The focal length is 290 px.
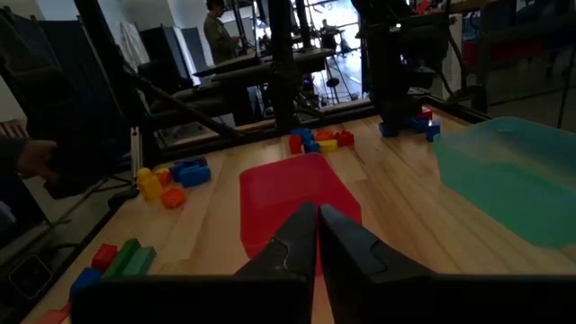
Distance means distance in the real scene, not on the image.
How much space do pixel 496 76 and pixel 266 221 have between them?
13.503ft

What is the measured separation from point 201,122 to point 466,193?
59.5cm

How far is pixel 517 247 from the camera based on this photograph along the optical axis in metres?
0.294

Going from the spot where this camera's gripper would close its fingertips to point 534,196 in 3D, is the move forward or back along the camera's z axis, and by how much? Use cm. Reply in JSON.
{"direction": "forward", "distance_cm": 16.0}

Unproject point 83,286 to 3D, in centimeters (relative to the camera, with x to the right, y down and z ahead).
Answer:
(-23.8, 14.0, 33.1)

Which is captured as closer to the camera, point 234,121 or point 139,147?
point 139,147

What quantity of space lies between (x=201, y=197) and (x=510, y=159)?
19.99 inches

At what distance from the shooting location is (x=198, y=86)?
116.6 cm

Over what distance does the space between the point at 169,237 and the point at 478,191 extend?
16.83 inches

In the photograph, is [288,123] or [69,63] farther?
[69,63]

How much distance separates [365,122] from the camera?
0.719 m

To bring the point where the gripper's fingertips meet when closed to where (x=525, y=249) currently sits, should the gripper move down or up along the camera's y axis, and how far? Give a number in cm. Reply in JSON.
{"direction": "down", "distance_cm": 6.7}

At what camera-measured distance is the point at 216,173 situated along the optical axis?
0.633 metres

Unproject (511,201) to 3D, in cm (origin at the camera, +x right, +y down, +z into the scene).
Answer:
(22.5, 3.7, 29.6)

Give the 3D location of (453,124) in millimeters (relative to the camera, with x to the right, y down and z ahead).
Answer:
(334, -82, 602)

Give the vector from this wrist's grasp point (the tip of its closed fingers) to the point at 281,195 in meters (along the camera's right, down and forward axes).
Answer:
(-0.027, 0.030, 0.350)

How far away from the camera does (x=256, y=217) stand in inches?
16.82

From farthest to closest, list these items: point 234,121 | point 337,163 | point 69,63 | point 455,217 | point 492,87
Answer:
point 492,87, point 69,63, point 234,121, point 337,163, point 455,217

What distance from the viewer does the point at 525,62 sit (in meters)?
3.320

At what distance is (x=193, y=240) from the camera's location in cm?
42.4

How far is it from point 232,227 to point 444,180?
31.4 cm

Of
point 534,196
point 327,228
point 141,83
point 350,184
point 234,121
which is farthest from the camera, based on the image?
point 234,121

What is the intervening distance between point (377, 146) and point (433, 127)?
0.359 feet

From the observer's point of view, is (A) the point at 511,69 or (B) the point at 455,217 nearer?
(B) the point at 455,217

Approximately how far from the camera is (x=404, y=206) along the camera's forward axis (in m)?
0.393

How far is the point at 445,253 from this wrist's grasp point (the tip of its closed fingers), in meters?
0.262

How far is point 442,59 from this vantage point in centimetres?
47.0
